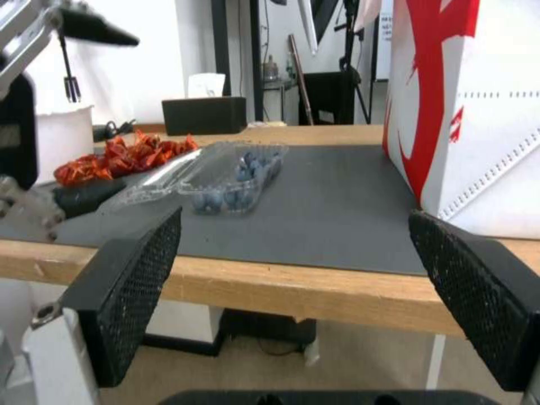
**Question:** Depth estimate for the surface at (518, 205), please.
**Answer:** Around 23.9 centimeters.

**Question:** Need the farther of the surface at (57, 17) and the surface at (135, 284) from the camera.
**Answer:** Looks like the surface at (57, 17).

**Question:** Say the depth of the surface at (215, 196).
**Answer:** Roughly 32.5 centimeters from the viewpoint.

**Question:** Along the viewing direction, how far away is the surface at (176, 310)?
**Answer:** It's roughly 120.9 centimeters from the lens.

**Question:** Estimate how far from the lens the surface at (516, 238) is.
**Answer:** It's 24.6 centimeters away.

